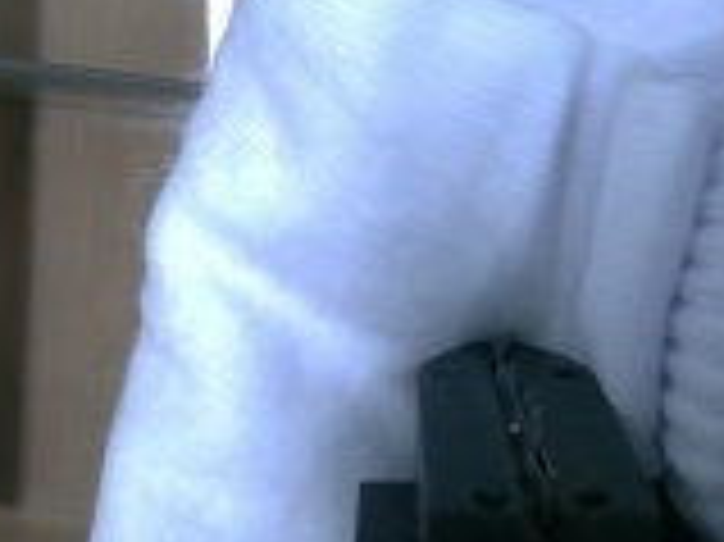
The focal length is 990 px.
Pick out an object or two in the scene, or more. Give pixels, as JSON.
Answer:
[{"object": "white sock", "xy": [503, 239]}]

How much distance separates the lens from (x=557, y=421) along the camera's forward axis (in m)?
0.09

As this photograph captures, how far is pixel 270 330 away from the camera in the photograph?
0.342 feet

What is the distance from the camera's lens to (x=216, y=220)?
4.12 inches

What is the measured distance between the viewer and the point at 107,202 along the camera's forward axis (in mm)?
163

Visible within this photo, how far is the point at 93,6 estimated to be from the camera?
0.526ft

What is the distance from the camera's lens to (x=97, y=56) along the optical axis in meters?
0.16

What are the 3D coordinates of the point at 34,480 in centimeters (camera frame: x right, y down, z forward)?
(-5.6, 3.6, 16.8)

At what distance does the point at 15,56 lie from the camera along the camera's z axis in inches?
6.35

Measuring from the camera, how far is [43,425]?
167mm
